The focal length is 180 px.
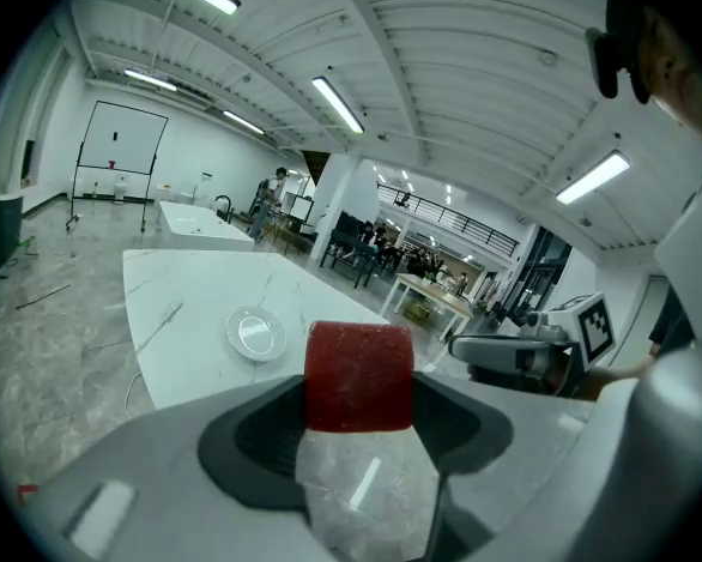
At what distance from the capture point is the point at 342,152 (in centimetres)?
399.9

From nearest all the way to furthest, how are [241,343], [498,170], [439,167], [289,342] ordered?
[241,343] → [289,342] → [498,170] → [439,167]

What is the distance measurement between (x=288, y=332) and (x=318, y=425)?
1.229ft

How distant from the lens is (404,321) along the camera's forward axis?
118.80 inches

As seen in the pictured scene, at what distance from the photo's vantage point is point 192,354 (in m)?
0.24

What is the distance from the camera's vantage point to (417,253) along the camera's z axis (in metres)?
4.77

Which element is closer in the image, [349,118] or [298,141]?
[349,118]

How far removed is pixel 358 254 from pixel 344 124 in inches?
107.54

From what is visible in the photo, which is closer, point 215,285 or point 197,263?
point 215,285

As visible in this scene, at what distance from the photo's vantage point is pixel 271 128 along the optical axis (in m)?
3.67

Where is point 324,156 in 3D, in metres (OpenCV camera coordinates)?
(-0.810, -3.697, 4.738)

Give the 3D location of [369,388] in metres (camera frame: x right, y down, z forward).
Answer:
(0.009, 0.055, 0.083)

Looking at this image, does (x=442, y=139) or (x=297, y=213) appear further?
(x=297, y=213)

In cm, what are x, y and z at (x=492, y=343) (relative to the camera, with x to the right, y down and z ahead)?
(14.4, 6.3, 14.9)

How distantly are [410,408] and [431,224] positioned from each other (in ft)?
19.75

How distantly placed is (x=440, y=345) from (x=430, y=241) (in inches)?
154.63

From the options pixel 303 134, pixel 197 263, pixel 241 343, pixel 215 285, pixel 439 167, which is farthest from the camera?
pixel 303 134

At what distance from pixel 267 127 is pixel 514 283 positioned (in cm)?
931.6

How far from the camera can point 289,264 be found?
0.89m

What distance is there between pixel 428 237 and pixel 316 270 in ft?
12.79

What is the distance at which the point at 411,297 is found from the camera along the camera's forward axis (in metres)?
3.52

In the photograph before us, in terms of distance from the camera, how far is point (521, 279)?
5.13m

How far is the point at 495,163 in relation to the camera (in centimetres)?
206.7
